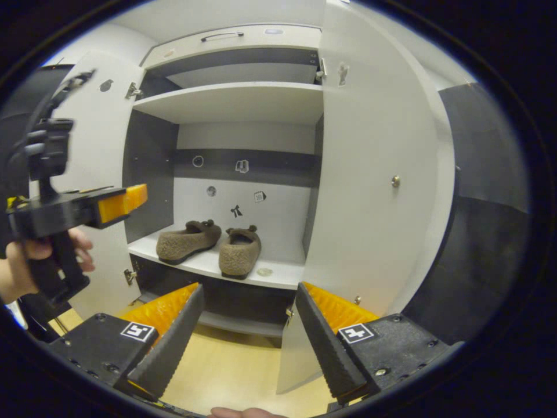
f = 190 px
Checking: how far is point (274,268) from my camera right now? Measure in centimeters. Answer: Point (274,268) sits about 42.5 cm away.
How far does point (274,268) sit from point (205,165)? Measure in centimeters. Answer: Roughly 45.1 cm.
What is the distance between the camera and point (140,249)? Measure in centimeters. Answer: 38.7 cm from the camera.
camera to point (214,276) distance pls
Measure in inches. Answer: Roughly 14.4 in from the viewpoint.
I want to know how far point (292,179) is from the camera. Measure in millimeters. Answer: Roughly 583 mm.
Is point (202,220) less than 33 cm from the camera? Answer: no
